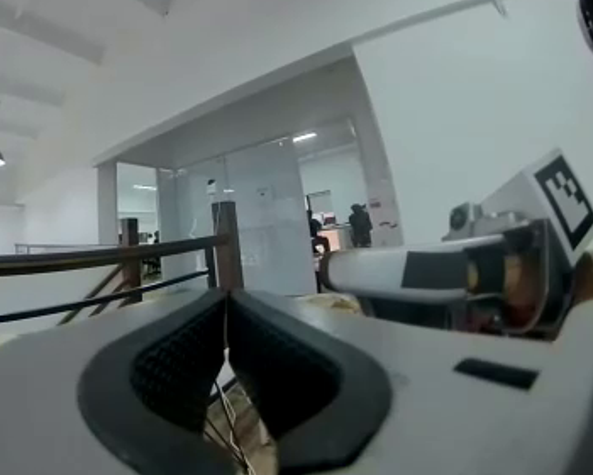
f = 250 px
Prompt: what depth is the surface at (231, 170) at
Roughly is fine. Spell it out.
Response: four hundred thirty-three centimetres

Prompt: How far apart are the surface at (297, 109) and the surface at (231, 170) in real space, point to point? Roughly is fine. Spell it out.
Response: one hundred fifty-nine centimetres

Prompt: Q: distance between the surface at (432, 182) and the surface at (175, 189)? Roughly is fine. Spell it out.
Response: four hundred sixty-nine centimetres

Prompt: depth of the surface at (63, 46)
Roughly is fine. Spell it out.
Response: one hundred eighty-two centimetres

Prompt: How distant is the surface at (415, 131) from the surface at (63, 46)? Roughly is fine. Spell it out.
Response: four hundred twenty-three centimetres

